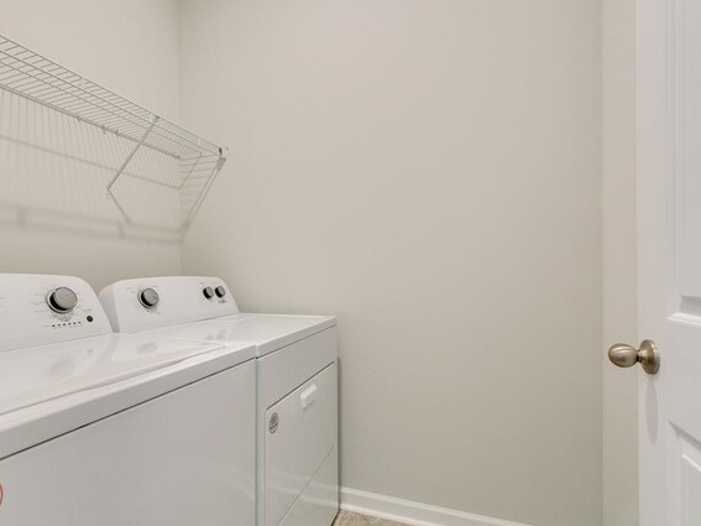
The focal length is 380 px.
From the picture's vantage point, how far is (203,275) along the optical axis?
182 centimetres

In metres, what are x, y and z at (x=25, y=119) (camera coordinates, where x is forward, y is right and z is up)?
(1.19, -1.07, 0.47)

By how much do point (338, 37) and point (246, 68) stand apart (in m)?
0.46

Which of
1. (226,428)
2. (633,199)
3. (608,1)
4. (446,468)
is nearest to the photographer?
(226,428)

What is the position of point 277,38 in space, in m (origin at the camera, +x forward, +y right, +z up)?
(1.68, -0.33, 1.01)

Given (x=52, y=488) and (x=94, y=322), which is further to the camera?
(x=94, y=322)

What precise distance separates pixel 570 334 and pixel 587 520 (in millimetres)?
630

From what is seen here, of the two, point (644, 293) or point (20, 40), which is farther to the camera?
point (20, 40)

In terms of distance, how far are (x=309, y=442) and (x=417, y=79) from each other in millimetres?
1401

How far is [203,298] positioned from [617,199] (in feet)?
4.84

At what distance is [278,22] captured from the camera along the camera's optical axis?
1680mm

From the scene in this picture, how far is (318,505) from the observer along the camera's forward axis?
1325mm

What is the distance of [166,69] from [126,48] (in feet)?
0.77

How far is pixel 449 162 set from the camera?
1.46 meters

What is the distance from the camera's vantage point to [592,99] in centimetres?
130

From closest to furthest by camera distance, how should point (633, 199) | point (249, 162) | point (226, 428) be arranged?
1. point (226, 428)
2. point (633, 199)
3. point (249, 162)

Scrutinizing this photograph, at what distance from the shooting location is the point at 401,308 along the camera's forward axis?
1.52 meters

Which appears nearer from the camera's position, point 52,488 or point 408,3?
point 52,488

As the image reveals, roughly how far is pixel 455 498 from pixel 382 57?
176 centimetres

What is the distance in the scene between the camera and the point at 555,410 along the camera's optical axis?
1.35m

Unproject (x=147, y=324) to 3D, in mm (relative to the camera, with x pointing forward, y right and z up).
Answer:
(1218, -674, -205)

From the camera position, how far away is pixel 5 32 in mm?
1114

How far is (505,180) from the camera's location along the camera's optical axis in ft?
4.58
